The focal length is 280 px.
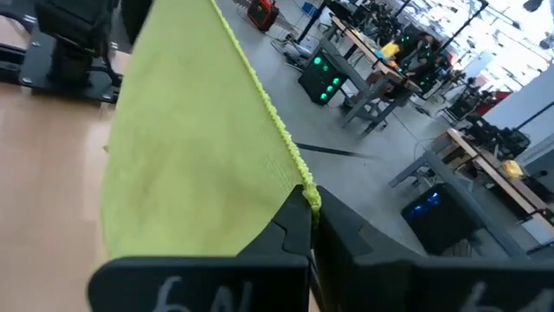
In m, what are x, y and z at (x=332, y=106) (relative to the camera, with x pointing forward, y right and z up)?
(3.885, 0.771, 0.671)

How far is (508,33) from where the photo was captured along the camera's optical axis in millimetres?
4679

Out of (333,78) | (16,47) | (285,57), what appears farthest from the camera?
(285,57)

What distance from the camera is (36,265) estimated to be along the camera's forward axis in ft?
1.008

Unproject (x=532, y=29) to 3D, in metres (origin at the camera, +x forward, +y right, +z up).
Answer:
(4.489, 4.102, 2.013)

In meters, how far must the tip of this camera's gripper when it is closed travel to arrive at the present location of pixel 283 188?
0.015

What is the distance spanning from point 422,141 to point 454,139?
7.154 feet

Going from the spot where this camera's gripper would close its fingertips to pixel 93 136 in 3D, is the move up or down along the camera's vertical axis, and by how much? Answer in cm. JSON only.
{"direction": "up", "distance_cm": 4.9}

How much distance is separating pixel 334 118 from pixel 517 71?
352.6cm

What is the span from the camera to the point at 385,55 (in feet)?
10.821

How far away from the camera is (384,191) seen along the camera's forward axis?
2.982 metres

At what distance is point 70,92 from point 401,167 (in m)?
3.832

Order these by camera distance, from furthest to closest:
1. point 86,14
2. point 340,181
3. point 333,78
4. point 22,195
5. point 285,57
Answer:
point 285,57 → point 333,78 → point 340,181 → point 86,14 → point 22,195

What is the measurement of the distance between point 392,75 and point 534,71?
10.577 ft

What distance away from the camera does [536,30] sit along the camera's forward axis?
14.630 feet

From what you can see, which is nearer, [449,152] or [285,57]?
[449,152]

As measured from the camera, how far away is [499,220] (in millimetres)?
2658

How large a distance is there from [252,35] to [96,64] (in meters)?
3.902

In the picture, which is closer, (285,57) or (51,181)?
(51,181)

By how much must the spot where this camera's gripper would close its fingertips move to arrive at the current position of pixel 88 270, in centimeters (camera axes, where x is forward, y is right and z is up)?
(22.1, -23.3, -11.8)

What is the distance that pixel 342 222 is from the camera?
77 mm

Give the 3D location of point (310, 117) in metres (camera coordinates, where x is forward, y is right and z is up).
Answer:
(3.236, 0.383, 0.429)

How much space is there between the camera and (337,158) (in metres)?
2.908

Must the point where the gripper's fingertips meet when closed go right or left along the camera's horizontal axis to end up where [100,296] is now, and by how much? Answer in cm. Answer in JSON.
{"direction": "left", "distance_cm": 3.3}

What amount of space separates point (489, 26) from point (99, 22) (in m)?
6.260

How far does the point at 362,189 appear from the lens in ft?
9.028

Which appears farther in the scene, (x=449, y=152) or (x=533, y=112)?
(x=533, y=112)
